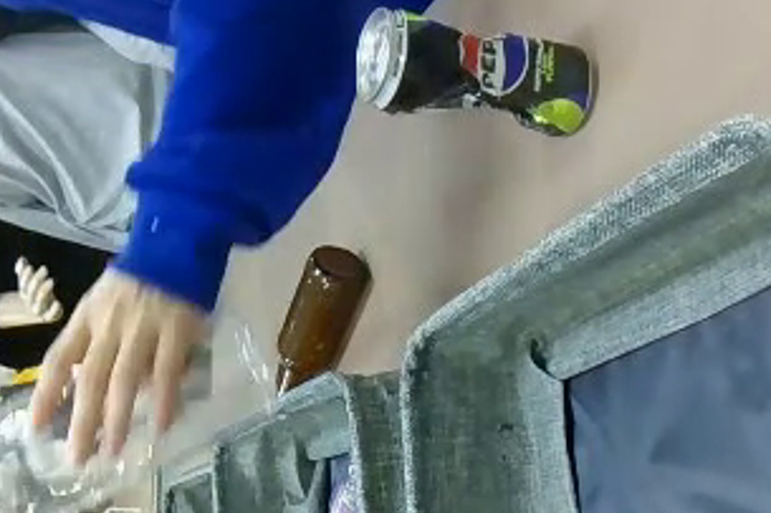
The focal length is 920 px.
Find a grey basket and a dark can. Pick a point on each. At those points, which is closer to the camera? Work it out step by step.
Grey basket: pixel (757, 205), depth ≈ 34.4 cm
Dark can: pixel (420, 64), depth ≈ 46.8 cm
Depths: 34.4 < 46.8
Closer: grey basket
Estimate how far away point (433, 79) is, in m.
0.47
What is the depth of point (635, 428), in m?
0.44
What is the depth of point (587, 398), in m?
0.48
